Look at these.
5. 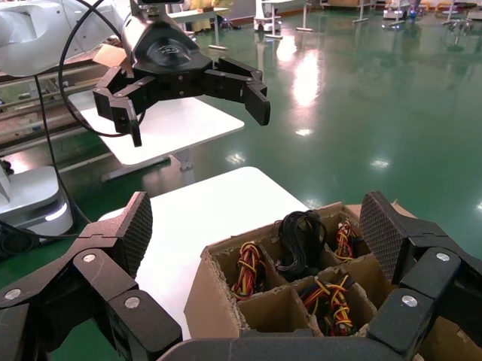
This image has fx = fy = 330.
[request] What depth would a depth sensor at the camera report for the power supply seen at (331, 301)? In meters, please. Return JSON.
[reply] {"value_m": 0.42}
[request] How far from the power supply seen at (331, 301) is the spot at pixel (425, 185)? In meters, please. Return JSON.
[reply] {"value_m": 1.97}
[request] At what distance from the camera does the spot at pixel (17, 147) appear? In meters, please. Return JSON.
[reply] {"value_m": 1.96}
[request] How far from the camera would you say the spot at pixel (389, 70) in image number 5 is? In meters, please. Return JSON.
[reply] {"value_m": 4.00}
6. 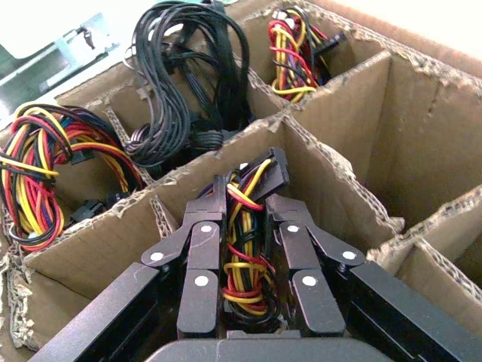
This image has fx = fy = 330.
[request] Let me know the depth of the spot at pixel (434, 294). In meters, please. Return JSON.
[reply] {"value_m": 0.14}
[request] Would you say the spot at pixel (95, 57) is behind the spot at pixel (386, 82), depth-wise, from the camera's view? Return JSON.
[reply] {"value": true}
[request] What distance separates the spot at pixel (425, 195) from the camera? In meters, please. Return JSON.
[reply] {"value_m": 0.24}
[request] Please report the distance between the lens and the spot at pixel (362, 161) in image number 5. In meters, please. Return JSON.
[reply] {"value_m": 2.35}
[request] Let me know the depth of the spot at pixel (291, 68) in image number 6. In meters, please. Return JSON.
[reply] {"value_m": 0.19}
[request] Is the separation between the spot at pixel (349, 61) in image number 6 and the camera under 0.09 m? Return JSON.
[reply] {"value": false}
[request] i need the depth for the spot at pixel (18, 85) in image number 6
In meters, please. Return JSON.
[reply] {"value_m": 1.90}
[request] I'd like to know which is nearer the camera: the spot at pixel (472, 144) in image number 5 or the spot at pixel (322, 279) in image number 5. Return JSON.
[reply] {"value": "spot at pixel (322, 279) in image number 5"}
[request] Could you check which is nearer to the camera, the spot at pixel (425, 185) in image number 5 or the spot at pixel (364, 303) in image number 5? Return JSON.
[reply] {"value": "spot at pixel (364, 303) in image number 5"}
